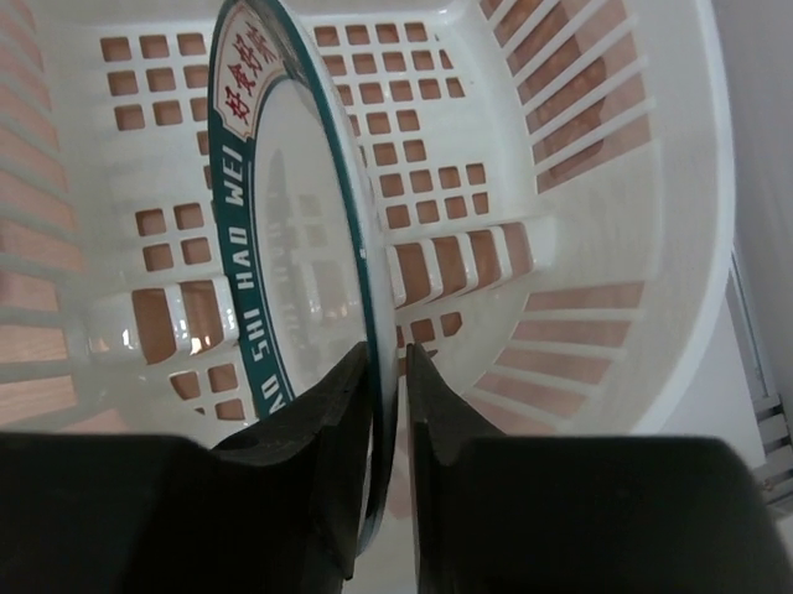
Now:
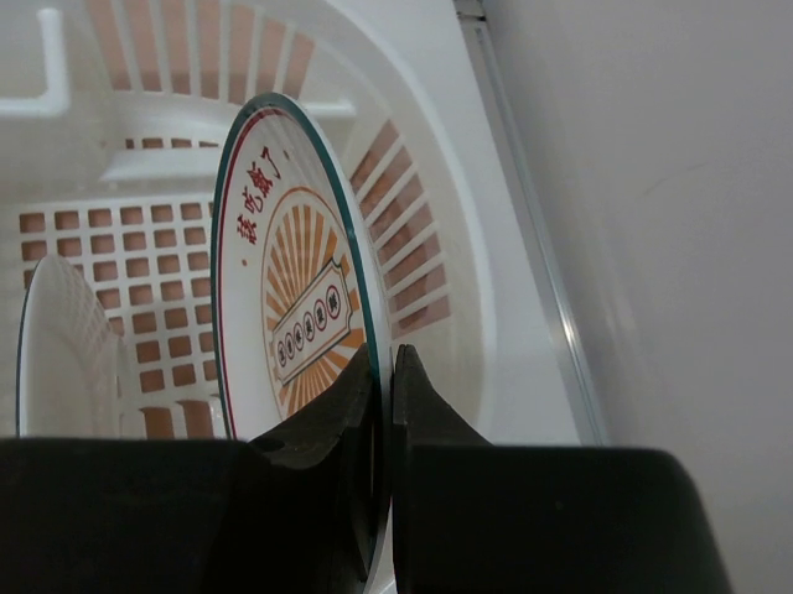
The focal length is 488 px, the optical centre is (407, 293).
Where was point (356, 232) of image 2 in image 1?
moved
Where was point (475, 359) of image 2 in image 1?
[701, 186]
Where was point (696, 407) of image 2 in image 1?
out of view
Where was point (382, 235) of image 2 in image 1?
[528, 62]
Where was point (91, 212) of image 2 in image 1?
[178, 39]
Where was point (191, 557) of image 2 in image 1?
on the gripper
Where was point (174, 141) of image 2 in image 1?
out of view
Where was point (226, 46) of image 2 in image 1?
out of view
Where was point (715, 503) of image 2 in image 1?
out of view
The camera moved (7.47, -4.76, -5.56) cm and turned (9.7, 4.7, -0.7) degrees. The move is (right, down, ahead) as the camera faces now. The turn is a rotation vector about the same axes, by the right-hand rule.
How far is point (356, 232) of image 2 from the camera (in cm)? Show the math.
Same point in image 1: it moved, so can't triangulate
Depth by eye: about 12.9 cm
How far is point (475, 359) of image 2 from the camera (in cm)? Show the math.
Same point in image 1: (701, 186)
Lens distortion: small
Without the rotation = (701, 186) rotated by (-9.7, -4.7, 0.7) degrees = (644, 276)
Shift in x = 644 - 475 = 169 px
Pixels from centre = 644 - 407 = 237 px
Depth = (focal length * move right - pixels from centre * move ahead) / shift = (488 * 7.47 - 237 * (-5.56)) / 169 = (3645.36 - (-1317.72)) / 169 = 4963.08 / 169 = 29.4 cm
